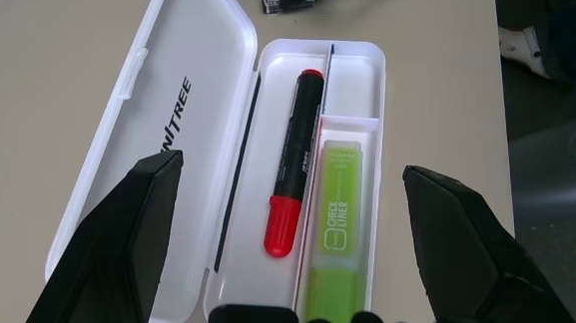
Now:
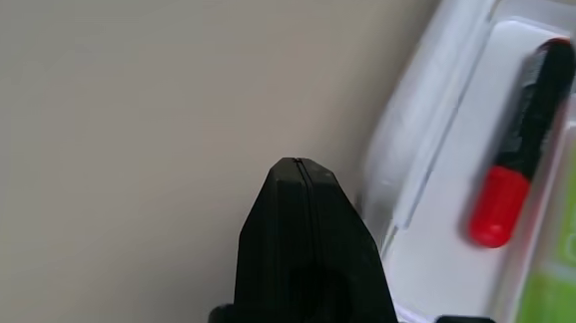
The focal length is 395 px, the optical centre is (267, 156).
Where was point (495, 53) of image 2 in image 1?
[269, 93]
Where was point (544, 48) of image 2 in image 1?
[298, 81]
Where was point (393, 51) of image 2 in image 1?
hidden
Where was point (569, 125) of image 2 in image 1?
[325, 138]
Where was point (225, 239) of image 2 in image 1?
hidden
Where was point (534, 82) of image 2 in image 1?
[292, 115]
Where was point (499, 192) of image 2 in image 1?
[277, 215]
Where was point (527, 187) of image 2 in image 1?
[300, 205]
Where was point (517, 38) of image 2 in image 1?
[284, 74]
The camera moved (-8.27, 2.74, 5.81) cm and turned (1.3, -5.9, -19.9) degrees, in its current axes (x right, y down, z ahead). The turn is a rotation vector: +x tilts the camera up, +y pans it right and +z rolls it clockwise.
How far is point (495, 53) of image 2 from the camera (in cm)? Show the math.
In image 1: (269, 93)
Lens distortion: small
Corrected for the turn = (269, 93) rotated by (-1.3, 5.9, 19.9) degrees = (329, 113)
Shift in x = 329 - 495 = -166 px
Pixels from centre = 329 - 267 = 62 px
Depth = (focal length × move right - pixels from centre × move ahead) / shift = (395 × (-8.27) - 62 × 5.81) / (-166) = (-3266.65 - 360.22) / (-166) = -3626.87 / (-166) = 21.8 cm
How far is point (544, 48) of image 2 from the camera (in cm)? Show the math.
In image 1: (298, 81)
Lens distortion: small
Corrected for the turn = (298, 81) rotated by (-1.3, 5.9, 19.9) degrees = (361, 111)
Shift in x = 361 - 544 = -183 px
Pixels from centre = 361 - 267 = 94 px
Depth = (focal length × move right - pixels from centre × move ahead) / shift = (395 × (-8.27) - 94 × 5.81) / (-183) = (-3266.65 - 546.14) / (-183) = -3812.79 / (-183) = 20.8 cm
